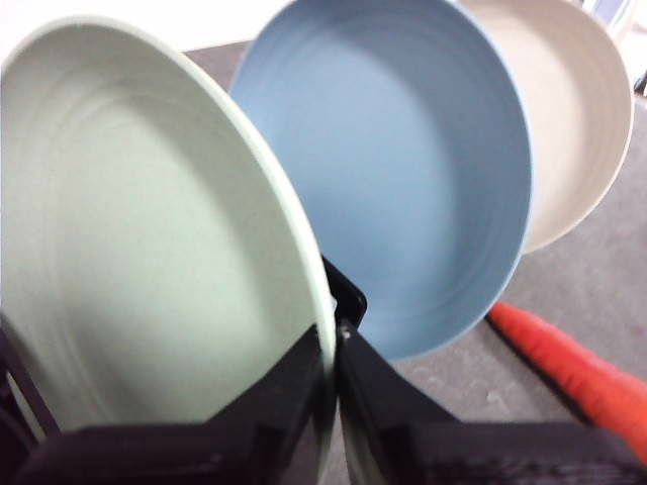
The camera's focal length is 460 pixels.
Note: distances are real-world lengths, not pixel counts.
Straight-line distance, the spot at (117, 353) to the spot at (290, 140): 17.7 centimetres.
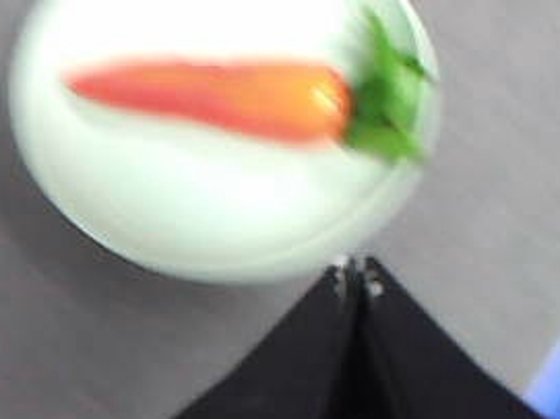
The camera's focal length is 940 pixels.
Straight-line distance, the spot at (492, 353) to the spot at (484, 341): 0.6 centimetres.
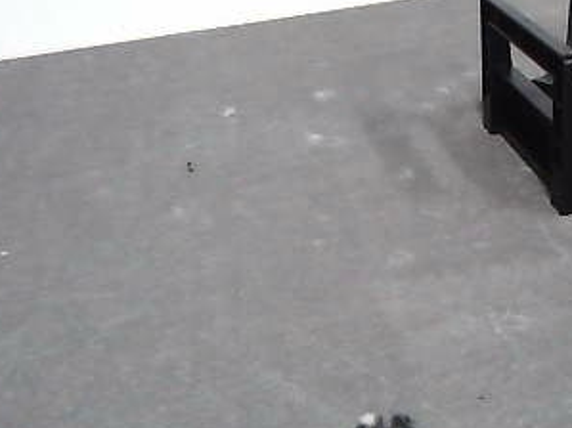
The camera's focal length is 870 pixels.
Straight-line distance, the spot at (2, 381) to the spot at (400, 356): 16.3 centimetres.
